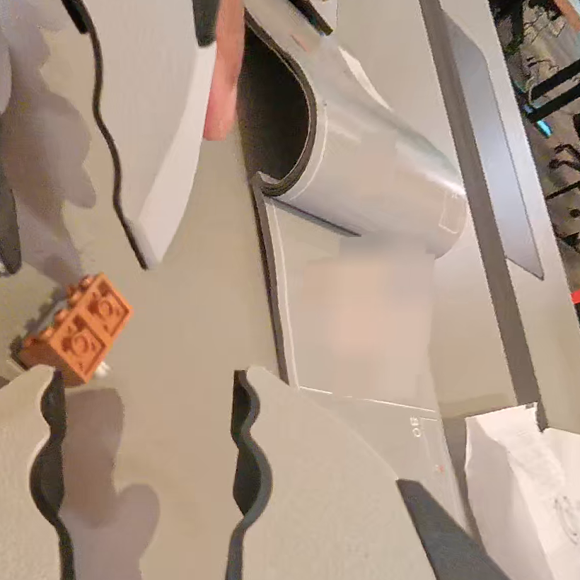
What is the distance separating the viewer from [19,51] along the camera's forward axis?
205 millimetres

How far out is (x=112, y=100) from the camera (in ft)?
0.436

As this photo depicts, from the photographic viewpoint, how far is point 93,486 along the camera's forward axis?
154 millimetres

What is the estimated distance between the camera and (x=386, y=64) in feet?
1.563

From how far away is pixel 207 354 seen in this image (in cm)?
21.6

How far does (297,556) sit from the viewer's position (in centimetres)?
7.6

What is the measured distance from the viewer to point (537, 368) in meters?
0.490
